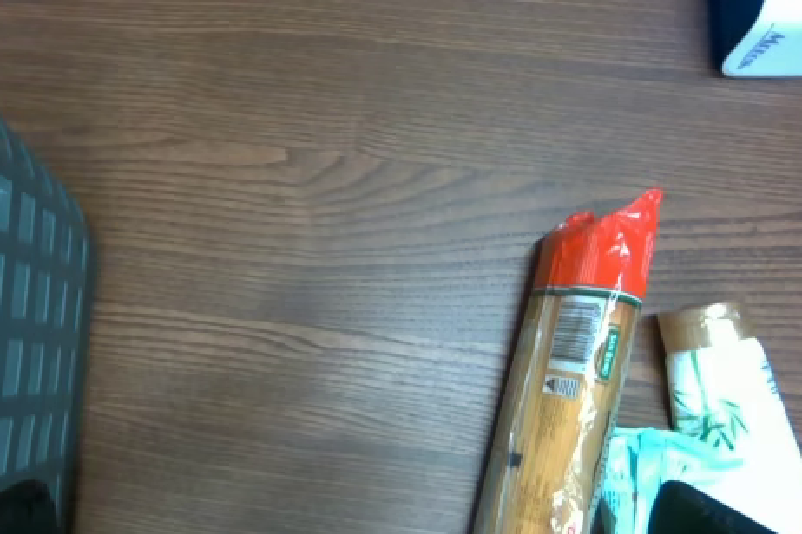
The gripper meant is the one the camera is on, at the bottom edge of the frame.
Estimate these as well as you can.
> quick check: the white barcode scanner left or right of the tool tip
Right!
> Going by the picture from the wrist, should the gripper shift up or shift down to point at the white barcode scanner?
The gripper should go up.
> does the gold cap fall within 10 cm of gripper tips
No.
